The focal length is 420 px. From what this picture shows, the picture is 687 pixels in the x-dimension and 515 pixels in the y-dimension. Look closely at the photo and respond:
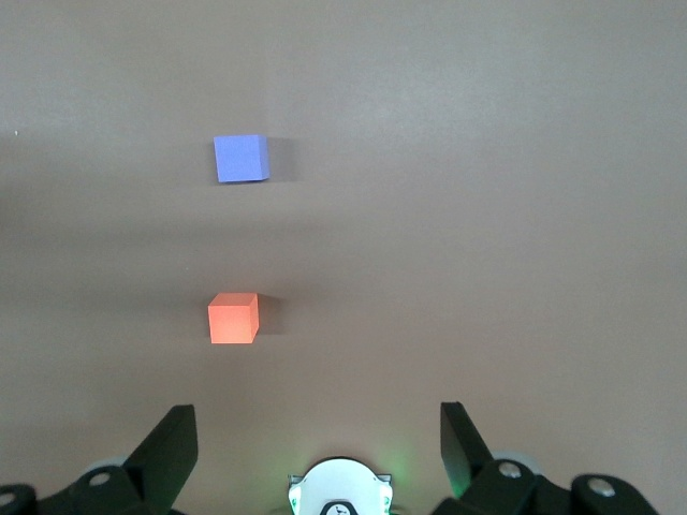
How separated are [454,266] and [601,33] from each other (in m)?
0.383

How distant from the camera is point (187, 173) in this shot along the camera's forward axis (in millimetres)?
625

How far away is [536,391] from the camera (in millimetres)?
708

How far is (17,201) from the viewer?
636mm

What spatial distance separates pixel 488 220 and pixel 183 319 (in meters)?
0.515

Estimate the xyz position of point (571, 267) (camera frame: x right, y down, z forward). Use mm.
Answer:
(357, 13, 654)

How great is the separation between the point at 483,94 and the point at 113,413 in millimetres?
805

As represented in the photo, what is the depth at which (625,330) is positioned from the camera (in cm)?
68.0

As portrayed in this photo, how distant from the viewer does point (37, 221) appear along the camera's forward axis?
644 mm

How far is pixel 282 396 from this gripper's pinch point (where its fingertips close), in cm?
58.8

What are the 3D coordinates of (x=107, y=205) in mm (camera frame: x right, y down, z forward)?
(-368, -83, 637)

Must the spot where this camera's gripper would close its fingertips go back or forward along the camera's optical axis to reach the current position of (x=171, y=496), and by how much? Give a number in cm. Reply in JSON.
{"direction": "back", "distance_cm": 3.8}

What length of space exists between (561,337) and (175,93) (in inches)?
28.09

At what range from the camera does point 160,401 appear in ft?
2.364

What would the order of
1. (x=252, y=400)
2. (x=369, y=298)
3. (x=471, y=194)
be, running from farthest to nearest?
(x=252, y=400) → (x=369, y=298) → (x=471, y=194)

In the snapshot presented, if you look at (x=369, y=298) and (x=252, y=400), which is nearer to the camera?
(x=369, y=298)

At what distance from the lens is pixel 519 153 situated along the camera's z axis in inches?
24.13

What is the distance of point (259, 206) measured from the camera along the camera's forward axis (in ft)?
2.086

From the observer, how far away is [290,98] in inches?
23.50

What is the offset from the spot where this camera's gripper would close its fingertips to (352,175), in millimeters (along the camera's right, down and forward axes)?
(20, -185, 459)

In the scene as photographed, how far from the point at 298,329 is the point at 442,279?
0.811 feet

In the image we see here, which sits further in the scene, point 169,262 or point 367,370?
point 367,370

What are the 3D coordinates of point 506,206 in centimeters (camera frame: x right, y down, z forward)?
(24.4, -8.0, 63.2)

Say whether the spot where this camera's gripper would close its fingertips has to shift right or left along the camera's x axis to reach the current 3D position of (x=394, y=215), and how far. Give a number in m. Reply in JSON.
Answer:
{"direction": "right", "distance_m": 0.085}

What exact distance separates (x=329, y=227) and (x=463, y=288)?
23.5 centimetres

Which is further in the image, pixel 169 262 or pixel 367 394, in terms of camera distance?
pixel 367 394

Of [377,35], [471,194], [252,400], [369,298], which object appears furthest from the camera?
[252,400]
